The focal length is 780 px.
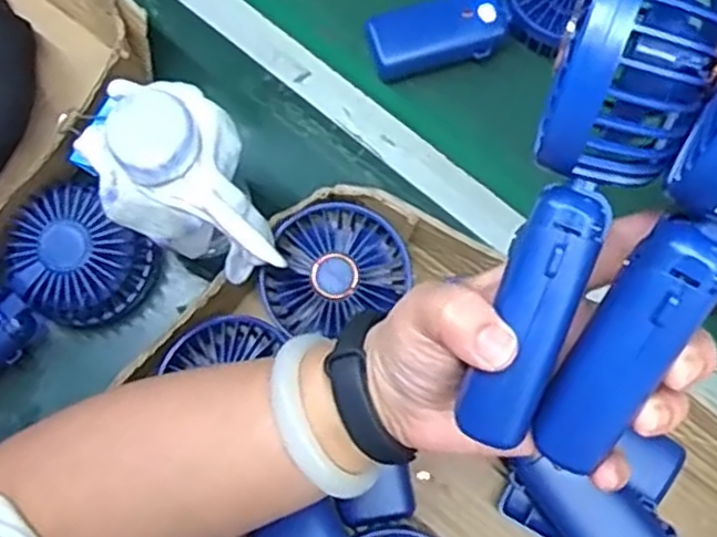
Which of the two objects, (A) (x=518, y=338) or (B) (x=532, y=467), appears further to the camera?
(B) (x=532, y=467)

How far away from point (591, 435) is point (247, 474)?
14.9cm

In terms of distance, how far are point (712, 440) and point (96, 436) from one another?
33.8 cm

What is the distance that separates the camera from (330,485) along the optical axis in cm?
34.5

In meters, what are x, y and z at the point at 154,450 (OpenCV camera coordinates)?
(-0.091, 0.081, 0.347)

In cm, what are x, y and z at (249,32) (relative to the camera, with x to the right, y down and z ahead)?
(-7.5, -16.3, 53.3)

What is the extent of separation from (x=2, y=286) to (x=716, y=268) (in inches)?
15.57

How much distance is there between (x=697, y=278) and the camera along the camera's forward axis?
240 mm

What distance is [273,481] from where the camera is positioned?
0.342 metres

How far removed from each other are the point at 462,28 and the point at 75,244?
28.8 cm

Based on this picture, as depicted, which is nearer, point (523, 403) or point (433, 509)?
point (523, 403)

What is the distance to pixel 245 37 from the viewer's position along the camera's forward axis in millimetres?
531

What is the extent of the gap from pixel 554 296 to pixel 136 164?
0.209 metres

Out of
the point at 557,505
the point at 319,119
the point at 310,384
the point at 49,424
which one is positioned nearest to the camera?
the point at 310,384

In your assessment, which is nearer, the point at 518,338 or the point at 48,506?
the point at 518,338

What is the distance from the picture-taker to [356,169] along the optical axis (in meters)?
0.512

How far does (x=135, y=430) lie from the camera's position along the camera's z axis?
0.352 meters

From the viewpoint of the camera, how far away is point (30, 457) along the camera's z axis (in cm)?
36.0

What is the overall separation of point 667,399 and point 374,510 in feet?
0.706

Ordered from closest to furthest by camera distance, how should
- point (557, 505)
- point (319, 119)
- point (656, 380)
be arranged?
point (656, 380) → point (557, 505) → point (319, 119)

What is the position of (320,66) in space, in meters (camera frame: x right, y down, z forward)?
(-0.026, -0.141, 0.543)

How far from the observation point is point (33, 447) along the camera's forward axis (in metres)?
0.362

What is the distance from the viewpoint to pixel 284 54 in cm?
53.7
